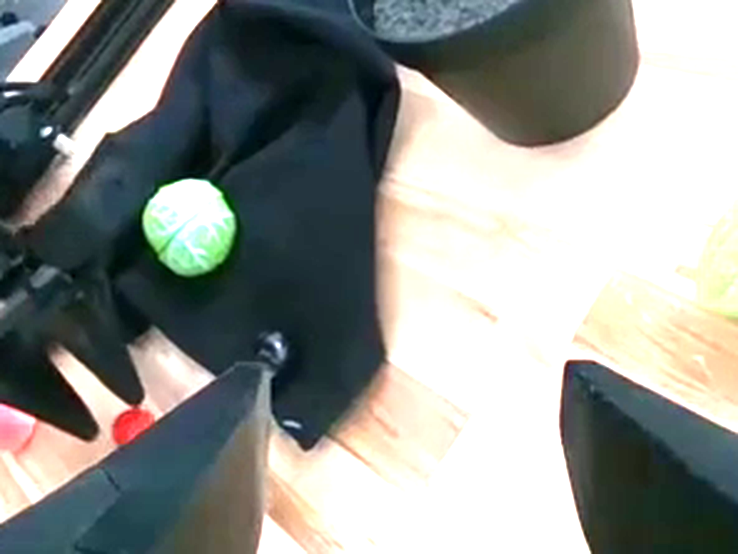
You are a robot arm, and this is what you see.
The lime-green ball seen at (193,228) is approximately 5.0 centimetres in width.
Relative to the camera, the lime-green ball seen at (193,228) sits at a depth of 44.3 centimetres.
